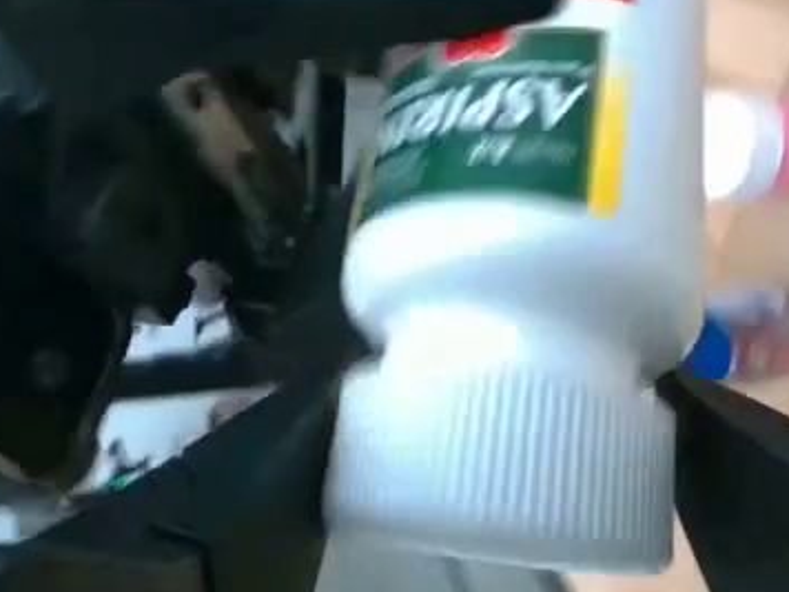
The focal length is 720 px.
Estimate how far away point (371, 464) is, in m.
0.08
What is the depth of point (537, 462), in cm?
7.9
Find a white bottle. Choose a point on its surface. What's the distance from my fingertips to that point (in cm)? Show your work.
Where the fingertips would meet: pixel (509, 393), depth: about 10.9 cm
White bottle: pixel (521, 276), depth: about 8.4 cm
Forward = object depth - fingertip depth = 8.4 - 10.9 = -2.5 cm
Right of the fingertips: about -0.1 cm
Down from the fingertips: about -1.8 cm
Distance = sqrt(forward^2 + right^2 + down^2) = sqrt((-2.5)^2 + (-0.1)^2 + (-1.8)^2) = 3.1 cm
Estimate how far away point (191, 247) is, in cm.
16.1
